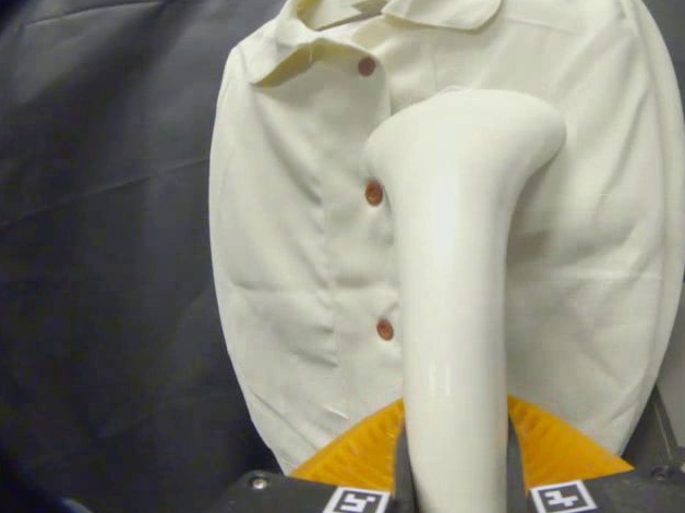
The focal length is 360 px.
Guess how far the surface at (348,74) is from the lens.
22.3 cm
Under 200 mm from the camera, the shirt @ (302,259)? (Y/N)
N
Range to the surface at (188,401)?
48.3 cm
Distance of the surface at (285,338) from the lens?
29.8 cm
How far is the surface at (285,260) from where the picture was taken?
28.2 cm
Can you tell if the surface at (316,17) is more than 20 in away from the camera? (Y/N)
N
